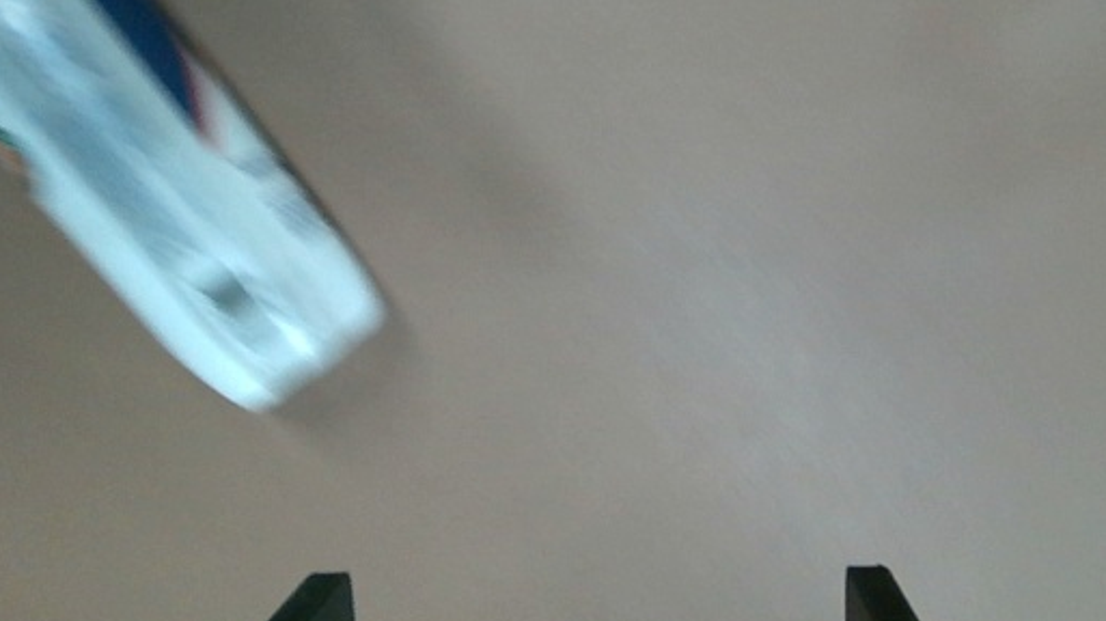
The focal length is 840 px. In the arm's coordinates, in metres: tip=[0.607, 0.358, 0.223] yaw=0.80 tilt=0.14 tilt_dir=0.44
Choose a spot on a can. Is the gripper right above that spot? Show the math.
Can: at (145, 188)
Where the gripper would land: (563, 329)
Error right in the picture ≈ -0.140 m
Error up in the picture ≈ 0.071 m
Picture right, in the arm's axes = (cos(yaw), sin(yaw)) = (cos(0.80), sin(0.80)) = (0.697, 0.717)
Picture up, in the arm's axes = (-sin(yaw), cos(yaw)) = (-0.717, 0.697)
Move = error right · picture right + error up · picture up = -0.140 · (0.697, 0.717) + 0.071 · (-0.717, 0.697) = (-0.148, -0.051) m
Target = tip + move = (0.607, 0.358) + (-0.148, -0.051) = (0.459, 0.307) m
Length of the move = √((-0.148)² + (-0.051)²) = 0.157 m
Lined up (within 0.02 m)? 0.157 ≥ 0.02, so no
